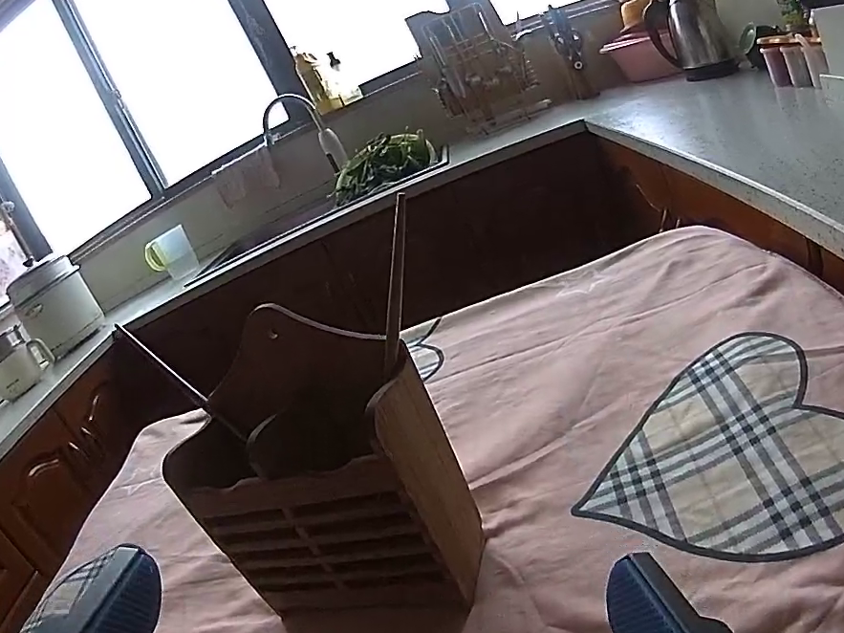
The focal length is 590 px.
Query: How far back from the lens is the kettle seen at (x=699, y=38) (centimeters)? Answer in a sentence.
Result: From the lens, the kettle seen at (x=699, y=38) is about 106.7 cm away.
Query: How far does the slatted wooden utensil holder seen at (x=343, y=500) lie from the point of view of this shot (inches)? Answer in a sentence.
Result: The estimated depth of the slatted wooden utensil holder seen at (x=343, y=500) from the camera is 11.8 in.
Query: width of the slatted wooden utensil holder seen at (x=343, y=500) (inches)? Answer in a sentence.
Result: The slatted wooden utensil holder seen at (x=343, y=500) is approximately 6.8 in in width.
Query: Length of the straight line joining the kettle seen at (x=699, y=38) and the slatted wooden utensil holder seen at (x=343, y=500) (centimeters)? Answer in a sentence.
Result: The slatted wooden utensil holder seen at (x=343, y=500) lies at a distance from the kettle seen at (x=699, y=38) of about 141.4 cm.
